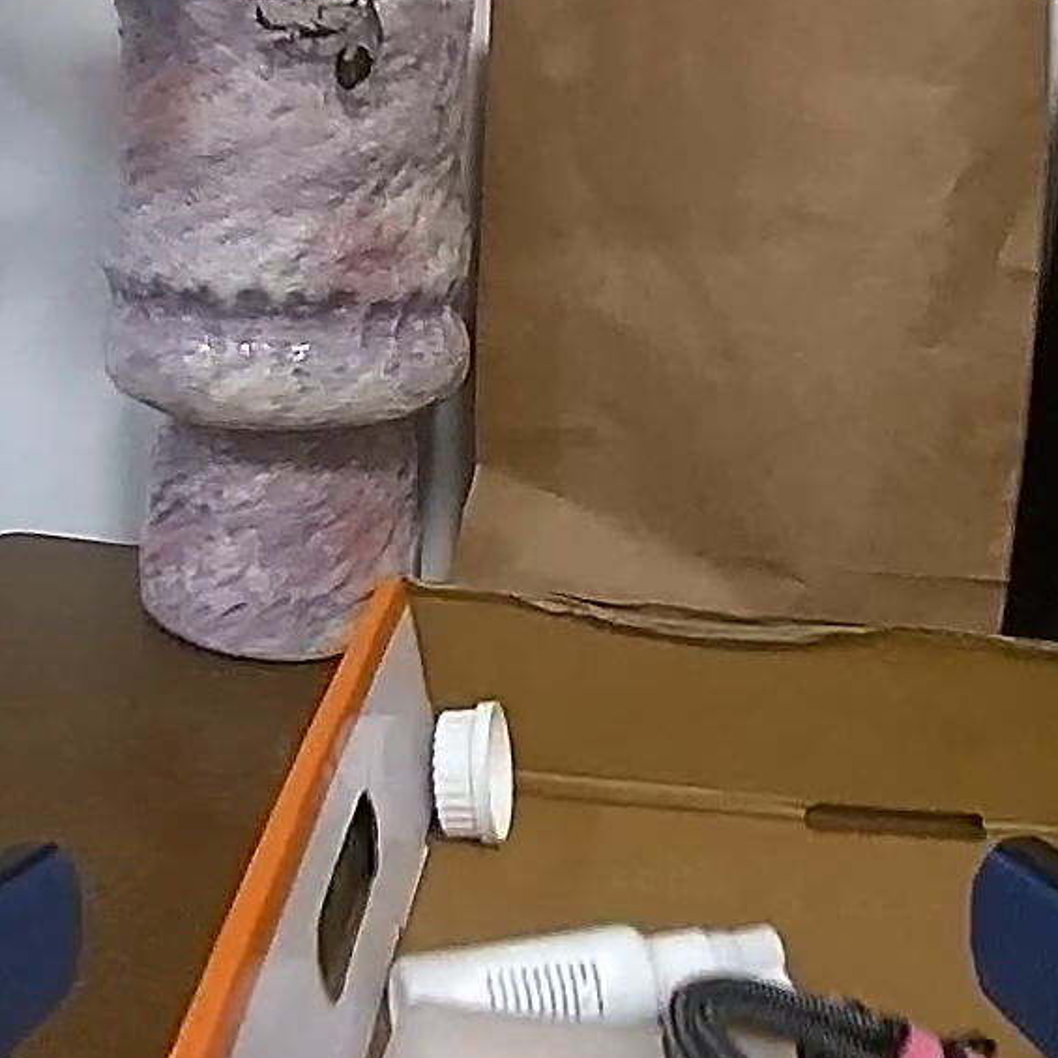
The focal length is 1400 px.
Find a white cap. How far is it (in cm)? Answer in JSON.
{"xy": [469, 740], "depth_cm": 40.8}
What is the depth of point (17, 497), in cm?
63.1
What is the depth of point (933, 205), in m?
0.469
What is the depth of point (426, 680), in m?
0.424
